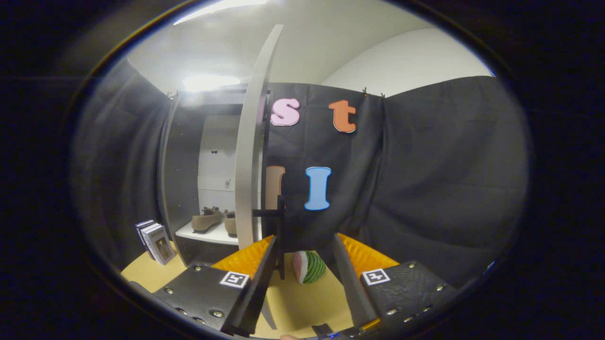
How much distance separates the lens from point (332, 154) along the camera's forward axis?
0.987 m

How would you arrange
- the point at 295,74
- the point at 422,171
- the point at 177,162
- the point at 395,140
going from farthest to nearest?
the point at 295,74 → the point at 395,140 → the point at 422,171 → the point at 177,162

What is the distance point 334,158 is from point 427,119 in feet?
2.238

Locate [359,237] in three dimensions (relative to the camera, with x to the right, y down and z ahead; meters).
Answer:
(0.416, 0.555, 1.079)

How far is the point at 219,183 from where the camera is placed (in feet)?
2.260

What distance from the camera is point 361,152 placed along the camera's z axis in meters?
0.990

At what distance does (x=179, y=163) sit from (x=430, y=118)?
1.275 m

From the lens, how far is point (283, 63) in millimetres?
1620

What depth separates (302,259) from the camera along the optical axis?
70.5cm

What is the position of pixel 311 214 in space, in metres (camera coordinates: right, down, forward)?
(0.032, 0.290, 1.004)

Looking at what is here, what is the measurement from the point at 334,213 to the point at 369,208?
0.271m

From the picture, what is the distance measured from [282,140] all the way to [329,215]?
64.7 cm

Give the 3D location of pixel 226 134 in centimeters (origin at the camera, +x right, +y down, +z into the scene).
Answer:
(-41.5, -24.7, 70.4)

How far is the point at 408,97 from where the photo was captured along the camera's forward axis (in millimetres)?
751

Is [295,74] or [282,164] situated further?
[295,74]

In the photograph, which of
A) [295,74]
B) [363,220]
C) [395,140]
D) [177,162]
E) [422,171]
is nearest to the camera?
[177,162]

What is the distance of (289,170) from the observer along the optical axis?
37.95 inches

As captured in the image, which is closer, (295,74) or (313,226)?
(313,226)

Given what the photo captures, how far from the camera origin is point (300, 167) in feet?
3.182

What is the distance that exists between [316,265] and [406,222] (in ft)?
1.916

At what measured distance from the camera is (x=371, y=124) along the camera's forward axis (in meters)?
0.976

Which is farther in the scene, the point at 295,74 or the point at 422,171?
the point at 295,74

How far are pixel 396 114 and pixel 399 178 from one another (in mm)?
513
